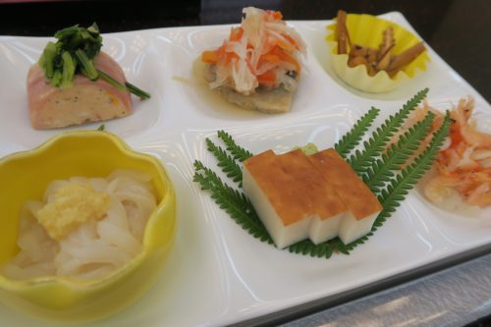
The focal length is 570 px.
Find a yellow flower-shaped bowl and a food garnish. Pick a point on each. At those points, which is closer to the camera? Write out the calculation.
Yellow flower-shaped bowl: pixel (373, 38), depth ≈ 31.2 cm
Food garnish: pixel (368, 162), depth ≈ 23.0 cm
Comparison: 23.0 < 31.2
Closer: food garnish
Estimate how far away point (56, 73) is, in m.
0.239
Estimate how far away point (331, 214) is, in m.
0.201
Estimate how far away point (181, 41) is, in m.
0.285
